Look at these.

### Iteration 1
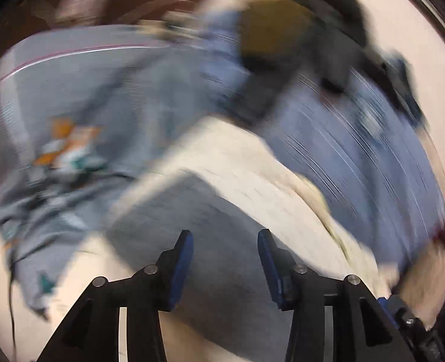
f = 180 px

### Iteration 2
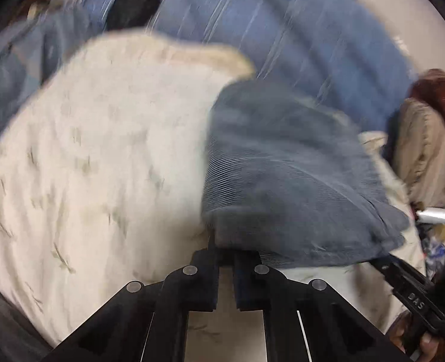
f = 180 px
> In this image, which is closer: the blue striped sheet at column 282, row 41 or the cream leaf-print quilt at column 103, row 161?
The cream leaf-print quilt.
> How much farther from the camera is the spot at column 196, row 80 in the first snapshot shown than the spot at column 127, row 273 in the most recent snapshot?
284 mm.
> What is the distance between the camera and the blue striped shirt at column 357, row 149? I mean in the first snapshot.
389 mm.
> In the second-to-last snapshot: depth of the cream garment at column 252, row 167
388 mm.
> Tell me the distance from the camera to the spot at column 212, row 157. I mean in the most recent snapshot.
134 mm.
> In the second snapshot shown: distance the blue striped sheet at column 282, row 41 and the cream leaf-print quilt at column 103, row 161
436 mm.
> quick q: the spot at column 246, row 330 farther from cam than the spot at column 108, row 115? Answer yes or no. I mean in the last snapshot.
No.
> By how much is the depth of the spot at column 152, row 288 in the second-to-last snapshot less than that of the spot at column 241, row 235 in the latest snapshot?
36 mm.
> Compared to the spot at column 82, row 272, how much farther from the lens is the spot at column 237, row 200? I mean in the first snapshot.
183 mm.
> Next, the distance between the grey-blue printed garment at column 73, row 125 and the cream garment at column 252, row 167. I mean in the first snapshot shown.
337 mm.
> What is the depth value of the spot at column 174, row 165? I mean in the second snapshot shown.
159 mm.
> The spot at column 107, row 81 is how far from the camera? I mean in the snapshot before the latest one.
209 mm.
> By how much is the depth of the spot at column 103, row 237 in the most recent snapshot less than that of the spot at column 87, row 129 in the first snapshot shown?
80 mm.
